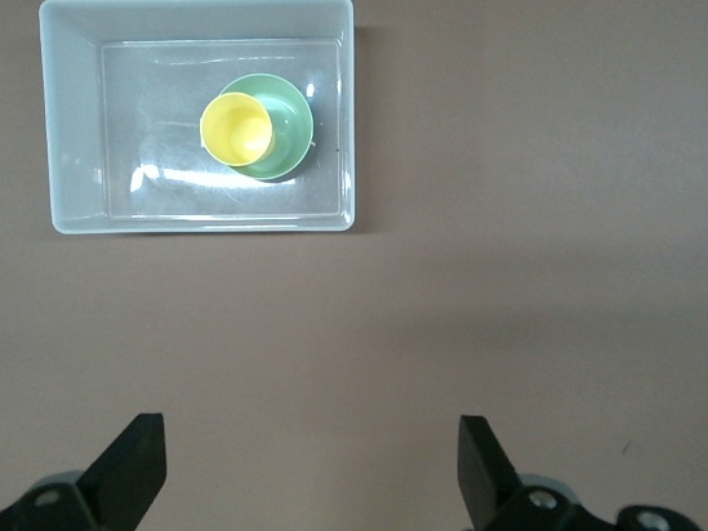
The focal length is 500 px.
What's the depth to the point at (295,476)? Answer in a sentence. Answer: The point at (295,476) appears at a camera distance of 65.5 cm.
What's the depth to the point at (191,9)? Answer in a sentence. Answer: The point at (191,9) appears at a camera distance of 51.4 cm.
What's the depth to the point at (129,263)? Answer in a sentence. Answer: The point at (129,263) appears at a camera distance of 62.0 cm.
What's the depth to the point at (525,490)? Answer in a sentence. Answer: The point at (525,490) appears at a camera distance of 11.1 cm.
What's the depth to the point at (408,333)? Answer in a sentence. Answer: The point at (408,333) appears at a camera distance of 63.7 cm.
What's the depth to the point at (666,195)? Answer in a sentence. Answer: The point at (666,195) appears at a camera distance of 62.6 cm.
